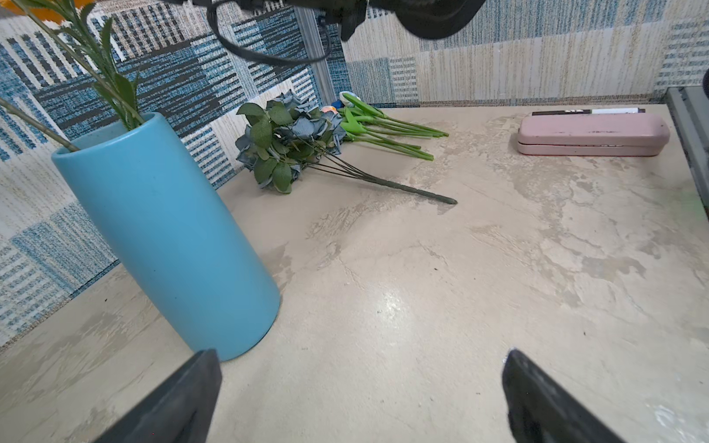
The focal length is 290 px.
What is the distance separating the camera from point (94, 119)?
18.31 inches

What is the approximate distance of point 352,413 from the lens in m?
0.247

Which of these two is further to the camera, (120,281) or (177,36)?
(177,36)

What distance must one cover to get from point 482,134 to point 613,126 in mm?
179

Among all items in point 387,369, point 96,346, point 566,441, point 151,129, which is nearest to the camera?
point 566,441

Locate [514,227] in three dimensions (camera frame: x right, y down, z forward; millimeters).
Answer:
(186, 5, 342)

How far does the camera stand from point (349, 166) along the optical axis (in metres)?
0.537

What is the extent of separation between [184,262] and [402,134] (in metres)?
0.461

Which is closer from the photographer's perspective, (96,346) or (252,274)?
(252,274)

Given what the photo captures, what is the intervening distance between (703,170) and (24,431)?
2.544ft

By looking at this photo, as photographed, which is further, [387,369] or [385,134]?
[385,134]

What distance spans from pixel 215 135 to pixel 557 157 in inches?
25.09

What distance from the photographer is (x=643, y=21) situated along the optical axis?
1.451 ft

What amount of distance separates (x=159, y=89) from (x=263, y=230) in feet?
1.079

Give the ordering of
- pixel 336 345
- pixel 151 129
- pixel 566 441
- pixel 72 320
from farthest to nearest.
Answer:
1. pixel 72 320
2. pixel 336 345
3. pixel 151 129
4. pixel 566 441

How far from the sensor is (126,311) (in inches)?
15.88

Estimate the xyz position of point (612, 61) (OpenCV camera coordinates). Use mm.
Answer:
(453, -263, 491)

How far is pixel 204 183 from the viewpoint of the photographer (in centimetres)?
25.3

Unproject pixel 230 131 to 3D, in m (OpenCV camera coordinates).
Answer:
(-0.279, -0.191, 0.652)

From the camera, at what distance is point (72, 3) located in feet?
0.652

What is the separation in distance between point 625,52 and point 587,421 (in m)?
0.654

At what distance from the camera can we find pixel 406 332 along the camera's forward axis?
283 millimetres

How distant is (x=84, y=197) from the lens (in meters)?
0.202
